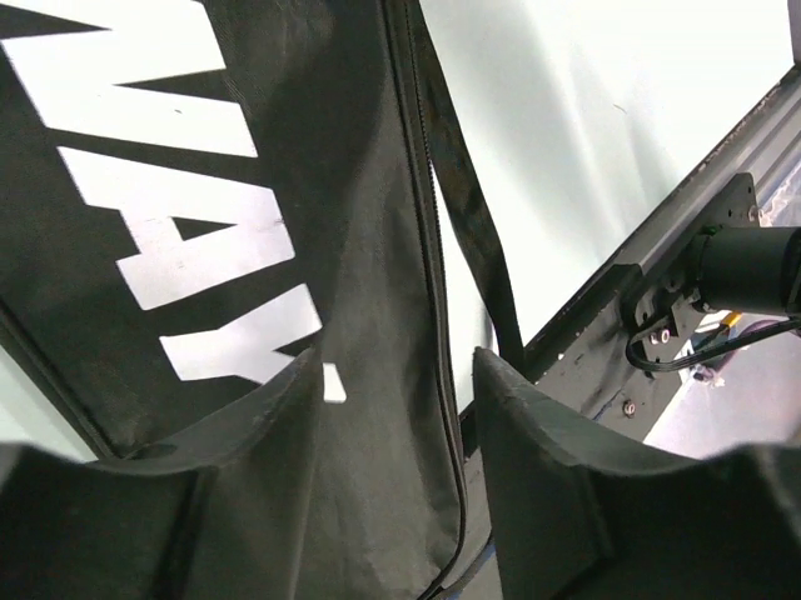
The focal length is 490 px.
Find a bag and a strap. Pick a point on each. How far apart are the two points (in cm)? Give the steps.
Bag: at (218, 178), depth: about 17.5 cm
Strap: at (468, 211), depth: about 24.7 cm
Gap in the image plane: about 9.9 cm
Depth gap = 24.7 - 17.5 = 7.2 cm
Total distance = sqrt(gap in the image plane^2 + depth gap^2) = sqrt(9.9^2 + 7.2^2) = 12.2 cm
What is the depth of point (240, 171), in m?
0.179
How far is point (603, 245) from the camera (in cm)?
31.9
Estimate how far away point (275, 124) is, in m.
0.185
